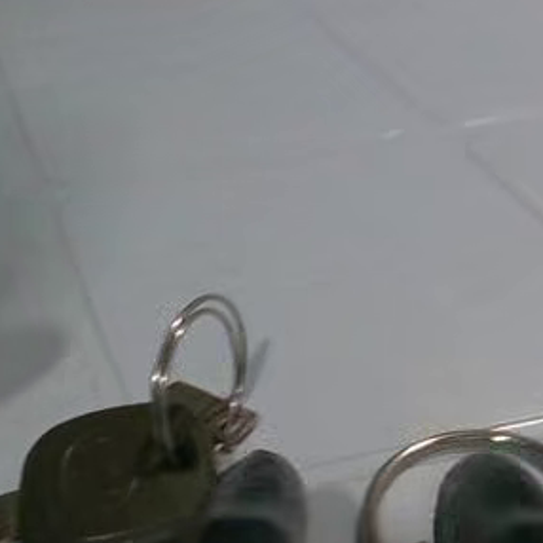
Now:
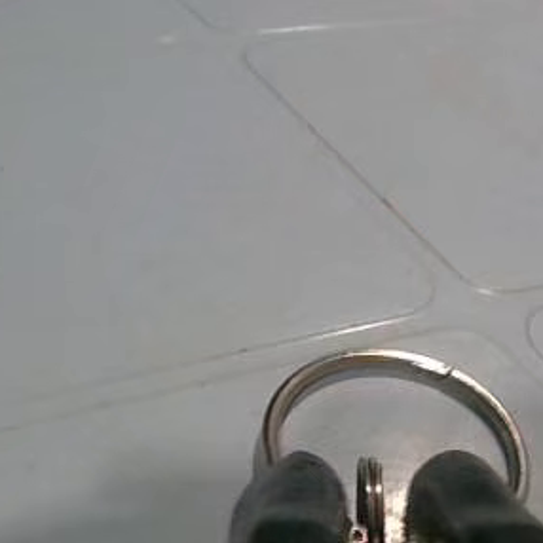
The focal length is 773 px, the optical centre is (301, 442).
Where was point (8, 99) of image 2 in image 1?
[264, 193]
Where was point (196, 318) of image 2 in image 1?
[451, 394]
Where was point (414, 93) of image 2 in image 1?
out of view
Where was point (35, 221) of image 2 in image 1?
[299, 304]
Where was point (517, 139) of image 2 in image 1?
out of view
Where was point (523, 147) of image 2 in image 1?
out of view
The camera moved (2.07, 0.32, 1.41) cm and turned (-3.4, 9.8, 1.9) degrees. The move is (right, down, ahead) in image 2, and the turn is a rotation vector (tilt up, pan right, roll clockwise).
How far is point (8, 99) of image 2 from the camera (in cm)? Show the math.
Same point in image 1: (264, 193)
Lens distortion: small
Corrected for the turn = (264, 193) rotated by (3.4, -9.8, -1.9) degrees = (117, 138)
Disparity in x = 117 − 8 = 109 px
Pixels from centre = 117 − 301 = -184 px
Depth = (focal length × move right − pixels from centre × move ahead) / disparity = (773 × 2.07 − (-184) × 1.41) / 109 = (1600.11 − (-259.44)) / 109 = 1859.55 / 109 = 17.1 cm
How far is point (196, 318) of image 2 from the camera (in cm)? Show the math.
Same point in image 1: (451, 394)
Lens distortion: small
Corrected for the turn = (451, 394) rotated by (3.4, -9.8, -1.9) degrees = (315, 346)
Disparity in x = 315 − 196 = 119 px
Pixels from centre = 315 − 301 = 14 px
Depth = (focal length × move right − pixels from centre × move ahead) / disparity = (773 × 2.07 − 14 × 1.41) / 119 = (1600.11 − 19.74) / 119 = 1580.37 / 119 = 13.3 cm
